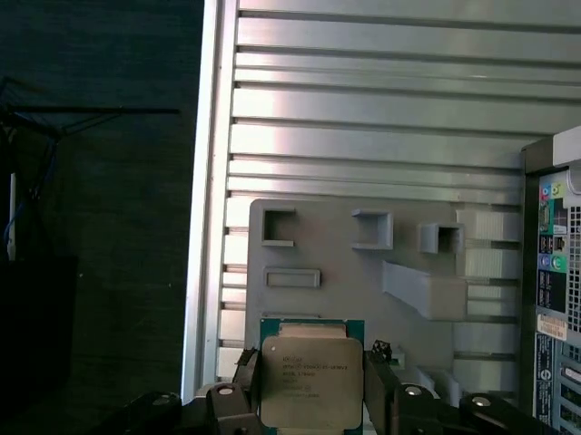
the cpu at (311, 366) camera depth (centimetres):
15
the surface at (456, 71) camera range (centimetres):
39
nearest to cam (the surface at (235, 273)|the surface at (117, 19)):
surface at (235, 273)
the surface at (514, 412) depth value (centimetres):
10
nearer item, the surface at (172, 409) vs the surface at (535, 386):
surface at (172, 409)
